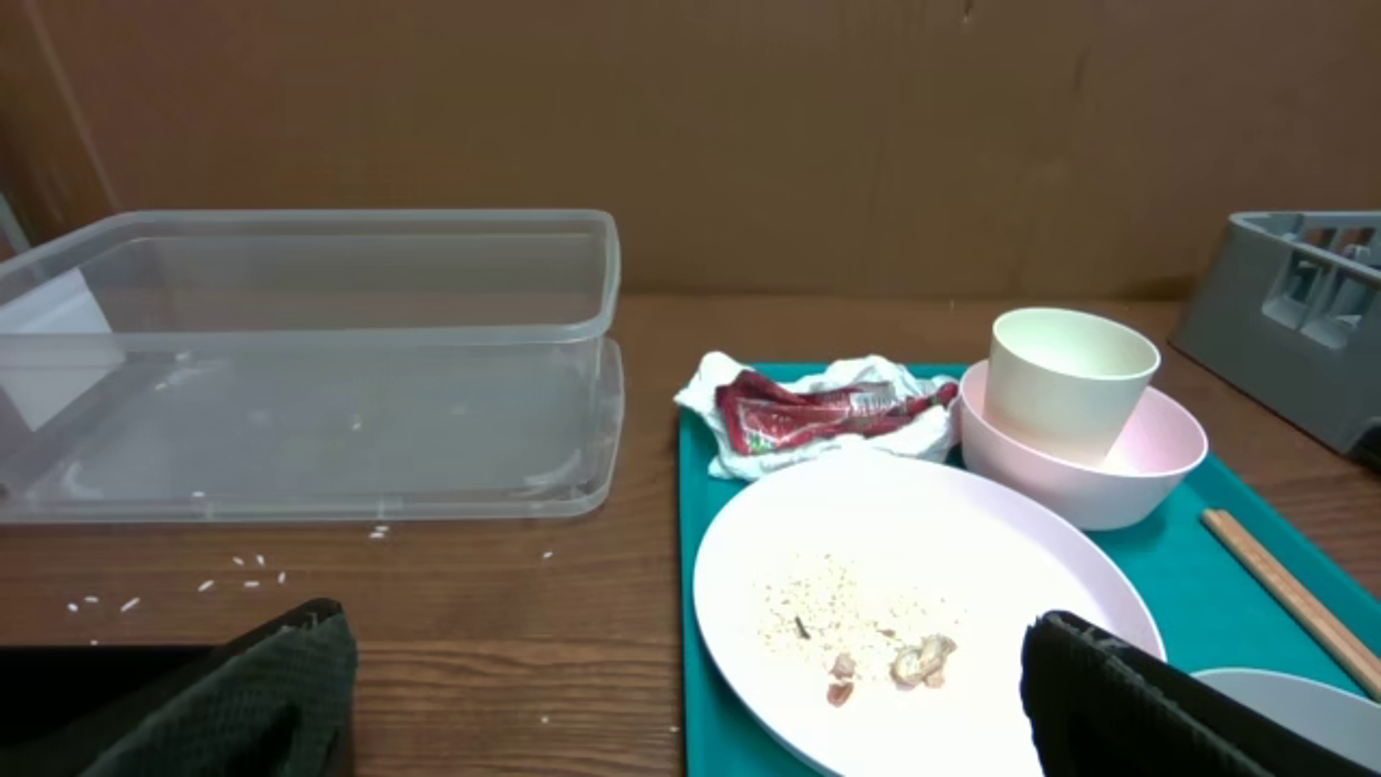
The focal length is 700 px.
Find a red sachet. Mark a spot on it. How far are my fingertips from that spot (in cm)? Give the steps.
Where the fingertips would meet: pixel (687, 639), depth ~ 9.5 cm
Red sachet: pixel (780, 419), depth ~ 38.5 cm
Ahead = object depth - fingertip depth = 38.5 - 9.5 = 29.0 cm
Right of the fingertips ~ 4.8 cm
Down from the fingertips ~ -1.8 cm
Distance = sqrt(ahead**2 + right**2 + down**2) = sqrt(29.0**2 + 4.8**2 + (-1.8)**2) = 29.4 cm
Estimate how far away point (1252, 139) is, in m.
0.57
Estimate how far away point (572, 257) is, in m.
0.47
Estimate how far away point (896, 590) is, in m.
0.30
